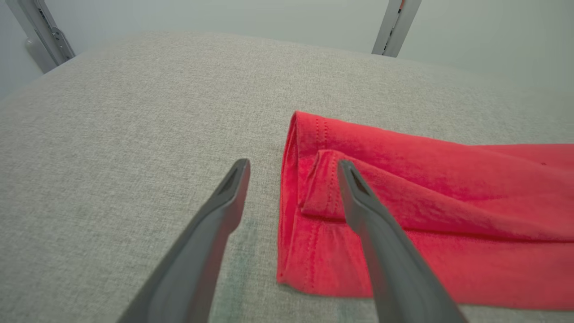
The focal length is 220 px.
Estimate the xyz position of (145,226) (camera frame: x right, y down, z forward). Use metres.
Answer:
(-0.083, 0.043, 0.125)

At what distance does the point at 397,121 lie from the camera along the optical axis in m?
0.209

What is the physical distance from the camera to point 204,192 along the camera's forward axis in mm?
142

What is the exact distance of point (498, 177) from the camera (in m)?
0.139

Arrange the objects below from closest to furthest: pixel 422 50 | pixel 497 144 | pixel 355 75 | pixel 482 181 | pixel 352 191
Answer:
1. pixel 352 191
2. pixel 482 181
3. pixel 497 144
4. pixel 355 75
5. pixel 422 50

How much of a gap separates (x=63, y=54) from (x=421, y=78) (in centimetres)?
94.8

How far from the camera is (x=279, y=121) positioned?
0.193 meters

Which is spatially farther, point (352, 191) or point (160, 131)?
point (160, 131)

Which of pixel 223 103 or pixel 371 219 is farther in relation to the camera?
pixel 223 103

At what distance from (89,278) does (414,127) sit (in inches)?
10.17

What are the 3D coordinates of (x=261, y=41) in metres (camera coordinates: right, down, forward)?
(-0.041, -0.174, 0.335)

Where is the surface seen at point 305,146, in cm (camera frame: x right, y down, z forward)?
(1.1, -0.5, 14.2)

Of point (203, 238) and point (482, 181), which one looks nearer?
point (203, 238)

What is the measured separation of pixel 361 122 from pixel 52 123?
0.886 ft

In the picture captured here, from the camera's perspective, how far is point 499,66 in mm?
591

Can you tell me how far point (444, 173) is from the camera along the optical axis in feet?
0.443

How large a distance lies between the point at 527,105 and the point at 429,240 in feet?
0.906

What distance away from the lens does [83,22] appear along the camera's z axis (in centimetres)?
59.2

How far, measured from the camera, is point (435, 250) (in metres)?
0.129

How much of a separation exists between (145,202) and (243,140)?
7.9cm

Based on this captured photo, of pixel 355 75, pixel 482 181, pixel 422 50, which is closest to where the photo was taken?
pixel 482 181

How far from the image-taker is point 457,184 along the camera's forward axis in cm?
13.5

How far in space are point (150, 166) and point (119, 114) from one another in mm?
74
